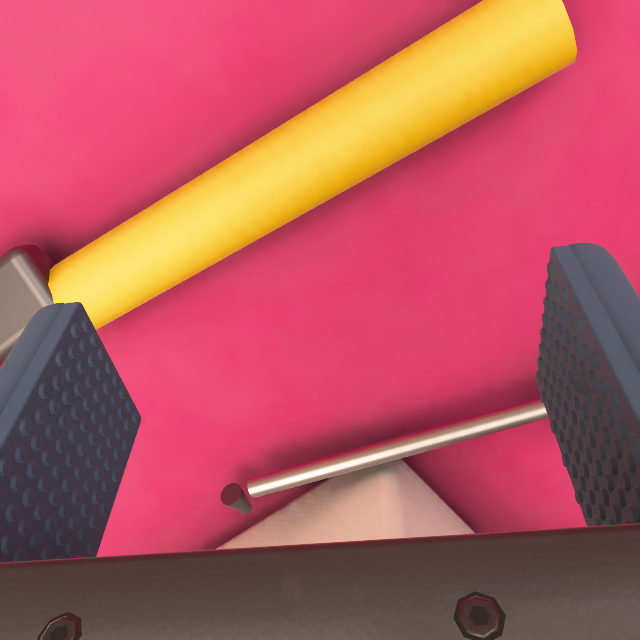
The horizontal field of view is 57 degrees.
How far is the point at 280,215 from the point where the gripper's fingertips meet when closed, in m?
0.097

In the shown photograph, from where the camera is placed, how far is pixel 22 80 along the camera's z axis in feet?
0.733

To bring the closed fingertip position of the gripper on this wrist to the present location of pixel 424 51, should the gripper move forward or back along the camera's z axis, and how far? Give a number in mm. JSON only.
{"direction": "forward", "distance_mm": 60}

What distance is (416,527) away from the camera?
269 mm

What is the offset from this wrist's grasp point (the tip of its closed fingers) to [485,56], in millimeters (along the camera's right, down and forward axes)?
(52, -87, 54)

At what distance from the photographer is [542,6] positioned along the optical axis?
179 millimetres

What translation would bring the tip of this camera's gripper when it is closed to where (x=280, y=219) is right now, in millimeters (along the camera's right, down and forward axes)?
(-14, -42, 88)

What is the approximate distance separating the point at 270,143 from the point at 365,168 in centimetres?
3.4

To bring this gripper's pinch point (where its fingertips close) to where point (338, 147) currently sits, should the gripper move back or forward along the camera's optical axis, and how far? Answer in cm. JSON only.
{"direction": "forward", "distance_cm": 7.0}

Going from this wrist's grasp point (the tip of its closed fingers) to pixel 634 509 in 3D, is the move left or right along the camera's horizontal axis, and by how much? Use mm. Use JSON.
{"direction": "right", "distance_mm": 45}

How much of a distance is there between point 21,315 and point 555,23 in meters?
0.218

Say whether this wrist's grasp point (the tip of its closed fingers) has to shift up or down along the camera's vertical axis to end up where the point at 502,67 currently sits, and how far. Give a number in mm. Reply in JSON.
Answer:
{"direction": "up", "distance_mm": 84}

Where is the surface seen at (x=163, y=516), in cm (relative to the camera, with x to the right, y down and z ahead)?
(-9.1, 11.4, 34.4)

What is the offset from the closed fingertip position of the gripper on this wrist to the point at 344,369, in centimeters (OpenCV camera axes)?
(1.2, 1.9, 15.5)

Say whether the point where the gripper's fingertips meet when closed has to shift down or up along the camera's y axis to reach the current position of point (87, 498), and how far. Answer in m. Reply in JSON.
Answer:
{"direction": "down", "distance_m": 0.031}

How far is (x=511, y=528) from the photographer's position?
1.111 ft

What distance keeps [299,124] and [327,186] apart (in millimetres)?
23

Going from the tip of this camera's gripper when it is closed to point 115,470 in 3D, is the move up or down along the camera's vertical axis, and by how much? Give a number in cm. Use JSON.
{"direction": "down", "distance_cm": 2.8}

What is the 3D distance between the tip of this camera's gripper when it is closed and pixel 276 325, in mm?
145

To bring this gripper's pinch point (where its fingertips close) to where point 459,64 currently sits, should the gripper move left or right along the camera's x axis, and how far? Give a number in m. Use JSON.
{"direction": "right", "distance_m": 0.044}
